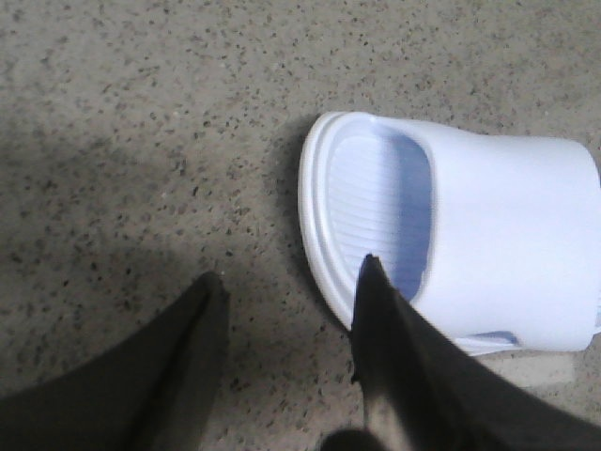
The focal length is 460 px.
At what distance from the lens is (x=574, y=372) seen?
25.8cm

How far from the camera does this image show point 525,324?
0.610 feet

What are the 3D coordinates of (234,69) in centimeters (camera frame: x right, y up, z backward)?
(-2.8, 5.7, -19.5)

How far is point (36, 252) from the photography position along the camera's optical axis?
14.8 cm

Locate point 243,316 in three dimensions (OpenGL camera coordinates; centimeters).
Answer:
(-2.2, -4.3, -17.6)

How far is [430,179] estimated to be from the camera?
182mm

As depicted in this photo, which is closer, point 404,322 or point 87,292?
point 404,322

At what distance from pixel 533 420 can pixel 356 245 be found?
11.9 cm

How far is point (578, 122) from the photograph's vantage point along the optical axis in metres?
0.310

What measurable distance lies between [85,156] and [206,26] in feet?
0.245

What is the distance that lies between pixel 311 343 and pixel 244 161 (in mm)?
79

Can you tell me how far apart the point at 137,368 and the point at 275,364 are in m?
0.111

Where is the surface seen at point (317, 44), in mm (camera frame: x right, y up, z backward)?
(8, 76, -219)

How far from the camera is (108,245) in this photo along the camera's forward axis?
0.520 ft

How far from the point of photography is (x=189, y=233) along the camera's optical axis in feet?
0.565

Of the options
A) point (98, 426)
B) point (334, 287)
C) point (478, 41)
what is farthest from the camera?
point (478, 41)

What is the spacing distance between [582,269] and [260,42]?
6.43 inches

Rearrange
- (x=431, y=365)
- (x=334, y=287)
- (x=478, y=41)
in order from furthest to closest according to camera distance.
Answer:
1. (x=478, y=41)
2. (x=334, y=287)
3. (x=431, y=365)

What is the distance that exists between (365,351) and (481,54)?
22.5 centimetres

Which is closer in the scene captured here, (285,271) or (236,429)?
(236,429)

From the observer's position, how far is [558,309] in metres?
0.184

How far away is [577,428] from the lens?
63mm

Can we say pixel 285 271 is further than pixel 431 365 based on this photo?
Yes
